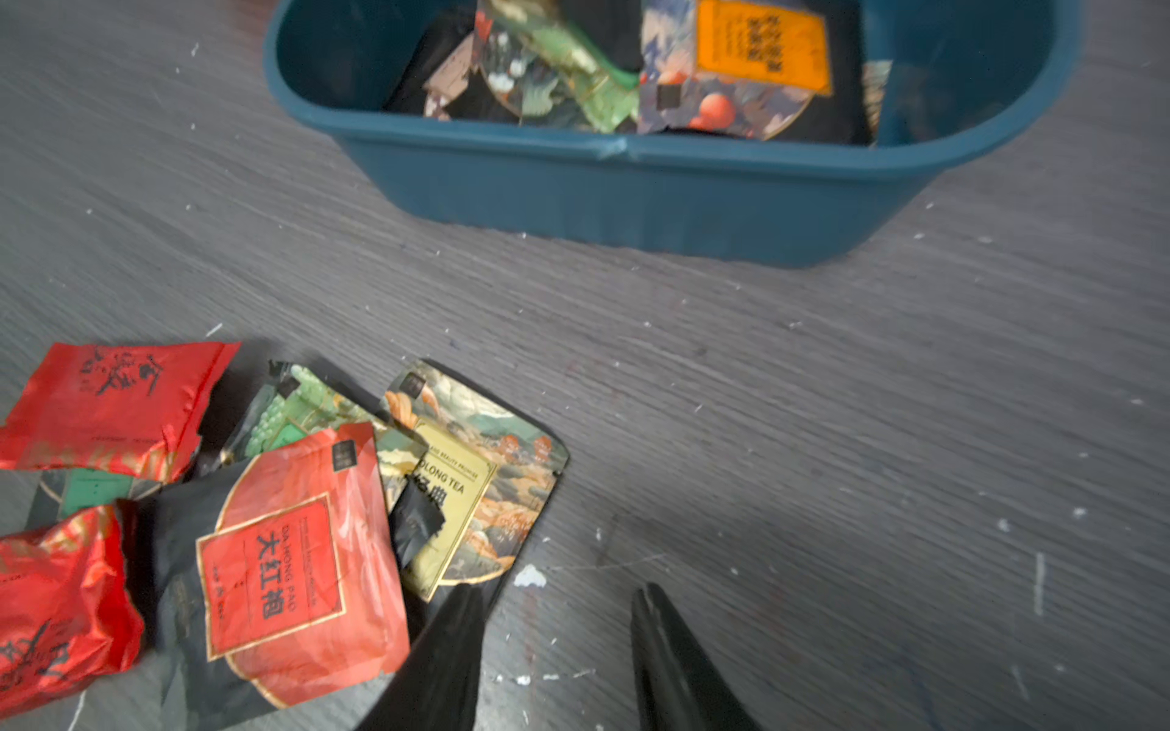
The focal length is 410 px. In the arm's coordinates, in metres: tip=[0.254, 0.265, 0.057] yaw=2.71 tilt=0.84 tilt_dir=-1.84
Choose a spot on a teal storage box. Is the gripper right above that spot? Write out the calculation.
Teal storage box: at (633, 189)
Where the gripper would land: (594, 582)
Offset right in the image ≈ 0.019 m
Offset up in the image ≈ 0.111 m
Image right, in the arm's axes = (cos(yaw), sin(yaw)) = (cos(2.71), sin(2.71)) = (-0.908, 0.418)
Image up, in the arm's axes = (-sin(yaw), cos(yaw)) = (-0.418, -0.908)
Move = offset right × image right + offset up × image up = 0.019 × (-0.908, 0.418) + 0.111 × (-0.418, -0.908) = (-0.064, -0.093) m
New position = tip + move = (0.254, 0.265) + (-0.064, -0.093) = (0.190, 0.172) m
Length of the move = √((-0.064)² + (-0.093)²) = 0.113 m
Lined up (within 0.02 m)? 0.113 ≥ 0.02, so no
